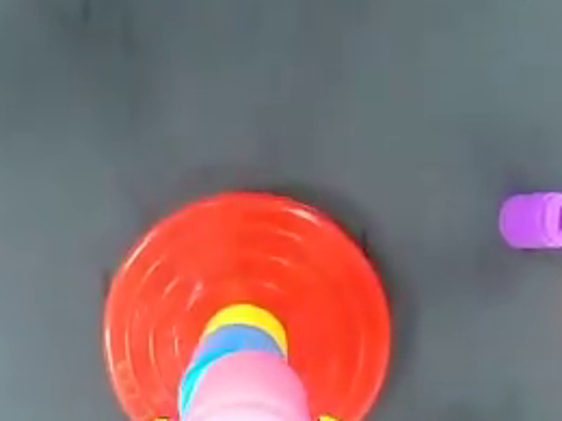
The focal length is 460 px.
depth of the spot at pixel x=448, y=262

27.4 cm from the camera.

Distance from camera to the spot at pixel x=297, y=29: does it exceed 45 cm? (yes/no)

No

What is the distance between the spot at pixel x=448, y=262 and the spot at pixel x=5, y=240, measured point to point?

It comes to 29.5 cm.

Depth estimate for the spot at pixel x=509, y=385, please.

26.9 cm.

